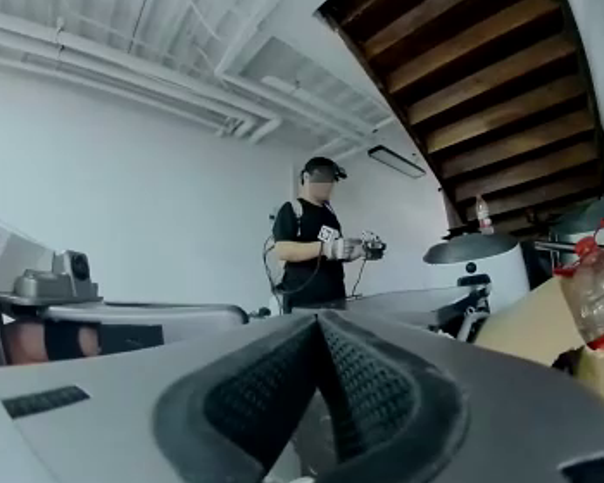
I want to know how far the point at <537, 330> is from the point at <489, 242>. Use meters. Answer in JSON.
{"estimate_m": 0.83}

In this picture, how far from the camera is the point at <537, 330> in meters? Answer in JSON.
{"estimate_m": 0.39}

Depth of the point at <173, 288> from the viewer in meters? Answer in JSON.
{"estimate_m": 1.82}

